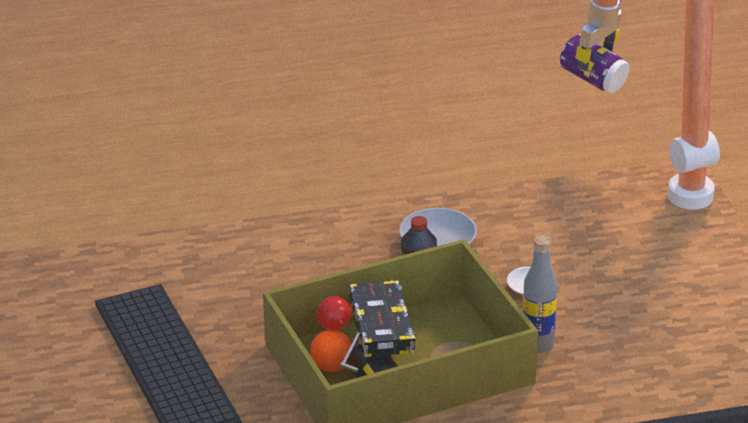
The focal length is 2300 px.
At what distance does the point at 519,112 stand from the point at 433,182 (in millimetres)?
413

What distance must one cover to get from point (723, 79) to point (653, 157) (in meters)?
0.449

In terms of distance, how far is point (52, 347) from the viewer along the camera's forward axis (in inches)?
165.24

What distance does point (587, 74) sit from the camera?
15.816 ft

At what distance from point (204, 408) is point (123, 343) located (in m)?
0.245

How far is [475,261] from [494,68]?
7.525 ft

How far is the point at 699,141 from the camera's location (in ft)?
14.661

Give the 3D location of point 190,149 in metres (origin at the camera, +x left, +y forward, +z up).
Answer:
(0.486, 6.118, 0.165)

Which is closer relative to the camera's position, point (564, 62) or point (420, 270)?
point (420, 270)

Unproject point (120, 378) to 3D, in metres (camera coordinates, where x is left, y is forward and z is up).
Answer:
(0.454, 4.123, -0.299)

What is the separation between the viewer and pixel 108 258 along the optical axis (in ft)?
14.501

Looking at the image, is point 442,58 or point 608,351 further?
point 442,58

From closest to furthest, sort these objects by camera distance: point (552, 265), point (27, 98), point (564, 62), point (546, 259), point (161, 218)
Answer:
point (546, 259), point (552, 265), point (564, 62), point (161, 218), point (27, 98)

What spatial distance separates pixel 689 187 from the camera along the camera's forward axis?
4.528 m

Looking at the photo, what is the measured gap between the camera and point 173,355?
13.612 ft

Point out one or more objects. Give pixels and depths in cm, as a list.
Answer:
- keyboard [165,358]: 414.3 cm
- jar [599,66]: 480.2 cm

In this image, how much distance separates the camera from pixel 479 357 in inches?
157.94

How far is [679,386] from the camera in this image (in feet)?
13.436
